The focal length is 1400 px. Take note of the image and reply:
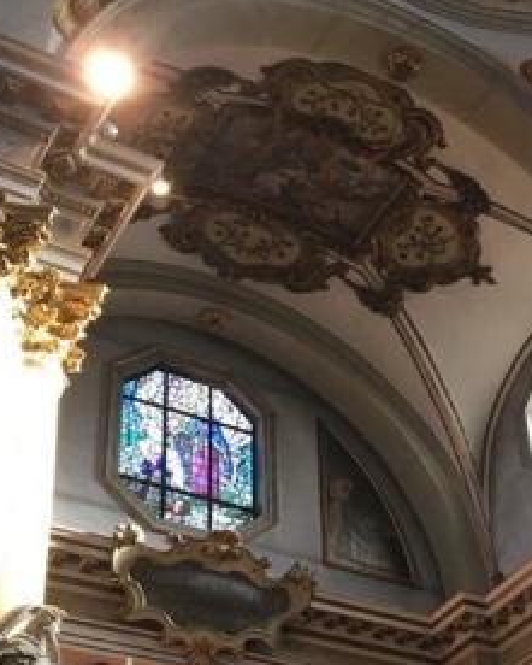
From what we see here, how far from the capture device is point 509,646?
46.6ft

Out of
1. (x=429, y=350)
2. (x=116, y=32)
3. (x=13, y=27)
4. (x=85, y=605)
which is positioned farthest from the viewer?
(x=429, y=350)

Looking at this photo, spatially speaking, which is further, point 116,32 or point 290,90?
point 290,90

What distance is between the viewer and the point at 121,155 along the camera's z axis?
9406 millimetres

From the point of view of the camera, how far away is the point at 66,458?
14.1m

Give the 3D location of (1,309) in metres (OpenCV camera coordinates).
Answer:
(-1.49, -0.12, 8.11)

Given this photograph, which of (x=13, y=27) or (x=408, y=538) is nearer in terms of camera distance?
(x=13, y=27)

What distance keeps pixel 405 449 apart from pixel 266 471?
1.64 m

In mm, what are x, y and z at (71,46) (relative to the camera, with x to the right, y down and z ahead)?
(-1407, -2065, 10532)

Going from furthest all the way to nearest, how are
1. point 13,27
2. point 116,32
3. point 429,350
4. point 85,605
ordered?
point 429,350 > point 85,605 > point 116,32 > point 13,27

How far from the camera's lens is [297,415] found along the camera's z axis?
16.0 meters

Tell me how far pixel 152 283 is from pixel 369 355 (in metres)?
2.59

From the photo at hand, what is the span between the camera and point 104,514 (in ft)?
45.9

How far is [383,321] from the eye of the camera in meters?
15.5

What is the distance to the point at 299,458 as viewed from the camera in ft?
51.4

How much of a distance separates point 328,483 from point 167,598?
294 centimetres

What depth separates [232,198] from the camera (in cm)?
1455

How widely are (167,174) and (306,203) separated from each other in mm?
1491

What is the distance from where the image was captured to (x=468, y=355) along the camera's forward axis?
15.4 metres

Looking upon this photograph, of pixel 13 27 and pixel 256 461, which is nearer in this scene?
pixel 13 27

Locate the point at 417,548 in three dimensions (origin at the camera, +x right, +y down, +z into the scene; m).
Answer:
(1.71, 2.43, 15.61)

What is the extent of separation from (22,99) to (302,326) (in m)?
7.46

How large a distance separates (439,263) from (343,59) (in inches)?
112
